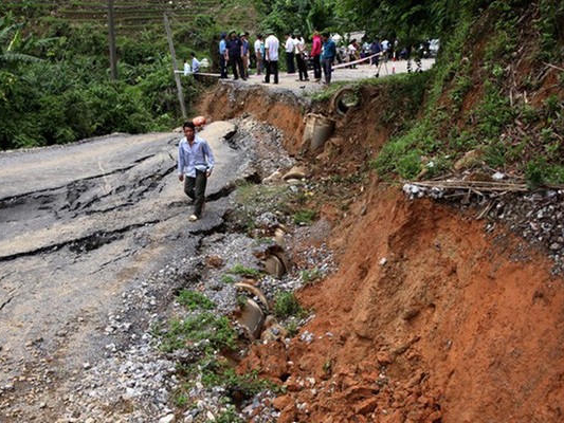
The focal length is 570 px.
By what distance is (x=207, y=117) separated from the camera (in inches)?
814

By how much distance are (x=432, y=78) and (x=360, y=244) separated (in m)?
3.40

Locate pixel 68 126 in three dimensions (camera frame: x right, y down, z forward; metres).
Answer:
(-6.17, -2.46, 16.20)

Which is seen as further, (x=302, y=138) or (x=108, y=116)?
(x=108, y=116)

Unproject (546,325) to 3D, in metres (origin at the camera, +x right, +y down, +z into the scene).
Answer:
(1.87, 0.80, 4.10)

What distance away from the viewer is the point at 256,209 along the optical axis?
9975mm

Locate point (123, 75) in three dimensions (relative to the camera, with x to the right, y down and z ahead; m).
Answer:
(-7.30, -6.25, 25.91)

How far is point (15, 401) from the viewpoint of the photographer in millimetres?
5179

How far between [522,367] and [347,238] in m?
4.22

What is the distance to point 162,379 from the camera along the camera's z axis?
18.7 ft

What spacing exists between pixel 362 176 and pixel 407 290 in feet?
15.9

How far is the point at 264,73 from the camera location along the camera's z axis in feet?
73.7

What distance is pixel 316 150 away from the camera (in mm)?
12343

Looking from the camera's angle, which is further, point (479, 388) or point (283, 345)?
point (283, 345)

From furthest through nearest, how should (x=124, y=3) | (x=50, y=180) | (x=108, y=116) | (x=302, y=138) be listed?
(x=124, y=3) → (x=108, y=116) → (x=302, y=138) → (x=50, y=180)

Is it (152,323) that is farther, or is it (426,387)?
(152,323)

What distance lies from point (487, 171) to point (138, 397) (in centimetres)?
397

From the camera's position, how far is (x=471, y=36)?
300 inches

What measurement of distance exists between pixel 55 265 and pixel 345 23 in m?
7.06

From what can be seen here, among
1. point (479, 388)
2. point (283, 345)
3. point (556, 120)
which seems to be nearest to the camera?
point (479, 388)

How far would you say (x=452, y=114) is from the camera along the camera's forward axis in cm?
706

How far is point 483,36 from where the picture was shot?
293 inches

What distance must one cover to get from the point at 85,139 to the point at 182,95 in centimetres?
583
